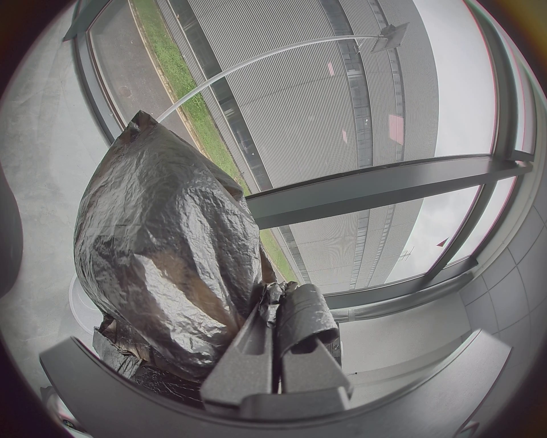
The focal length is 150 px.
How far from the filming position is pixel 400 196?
0.433 meters

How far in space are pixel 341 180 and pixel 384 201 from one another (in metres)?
0.188

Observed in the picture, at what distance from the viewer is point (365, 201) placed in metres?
0.464

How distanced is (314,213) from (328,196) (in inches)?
3.13

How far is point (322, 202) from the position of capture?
19.82 inches

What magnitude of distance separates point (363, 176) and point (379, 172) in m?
0.078

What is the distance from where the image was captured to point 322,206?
1.643 ft

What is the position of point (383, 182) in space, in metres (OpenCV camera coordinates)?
(0.419, -0.145, 0.475)

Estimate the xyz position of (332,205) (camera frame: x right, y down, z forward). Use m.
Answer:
(0.203, -0.052, 0.494)

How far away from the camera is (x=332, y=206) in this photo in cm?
49.7

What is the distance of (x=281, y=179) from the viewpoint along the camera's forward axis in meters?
0.921

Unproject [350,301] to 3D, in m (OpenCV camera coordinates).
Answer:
(0.894, 0.941, 1.463)

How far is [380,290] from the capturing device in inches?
55.00

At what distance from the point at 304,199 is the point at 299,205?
37 mm

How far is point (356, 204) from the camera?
474 mm

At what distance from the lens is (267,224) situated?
57.4 centimetres
